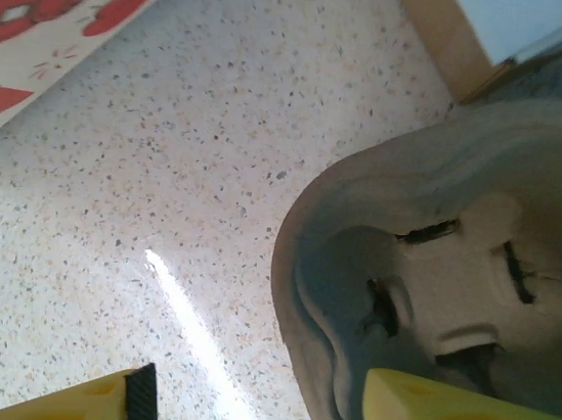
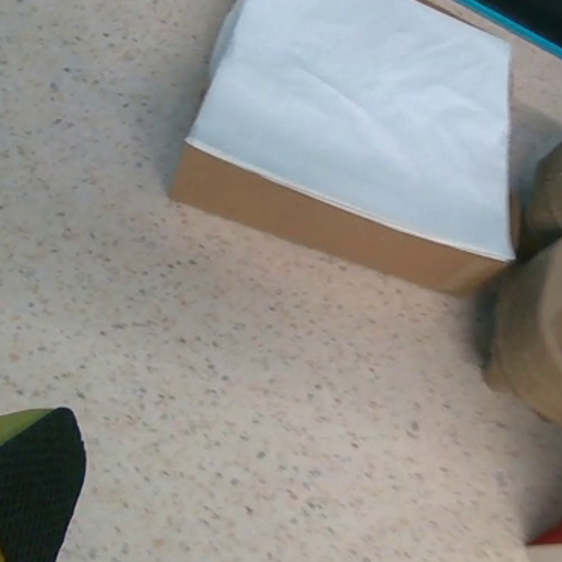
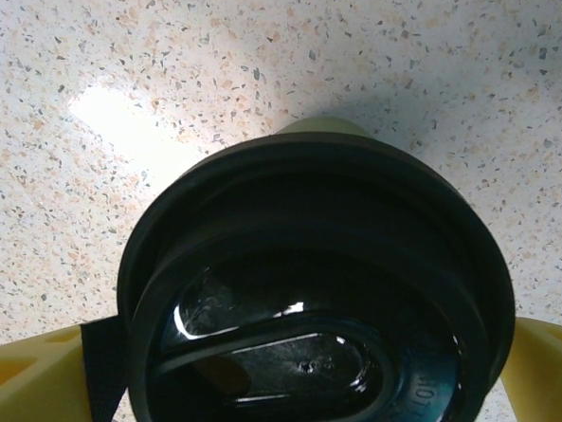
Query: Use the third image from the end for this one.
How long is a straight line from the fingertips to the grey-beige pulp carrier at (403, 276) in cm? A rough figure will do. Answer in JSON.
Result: {"value_cm": 8}
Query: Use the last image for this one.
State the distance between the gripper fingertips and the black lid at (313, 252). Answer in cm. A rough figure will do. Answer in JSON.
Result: {"value_cm": 4}
